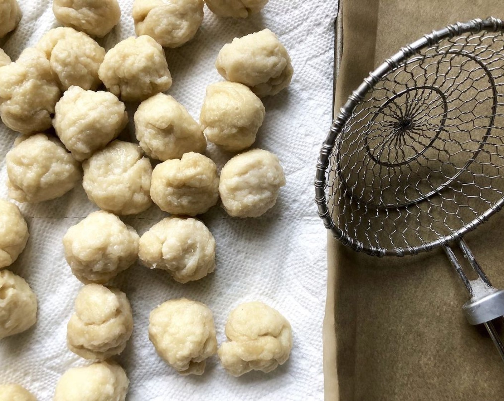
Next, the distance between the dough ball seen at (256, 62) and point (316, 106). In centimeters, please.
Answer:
Roughly 4.6 centimeters.
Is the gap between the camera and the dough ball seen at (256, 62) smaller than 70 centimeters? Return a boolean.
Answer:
True
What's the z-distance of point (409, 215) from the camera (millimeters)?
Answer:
That's 397 millimeters.
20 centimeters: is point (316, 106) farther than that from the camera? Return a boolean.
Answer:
True
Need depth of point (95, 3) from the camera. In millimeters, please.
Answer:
383 millimeters, roughly.
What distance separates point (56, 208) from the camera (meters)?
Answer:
Somewhere near 0.402 meters.
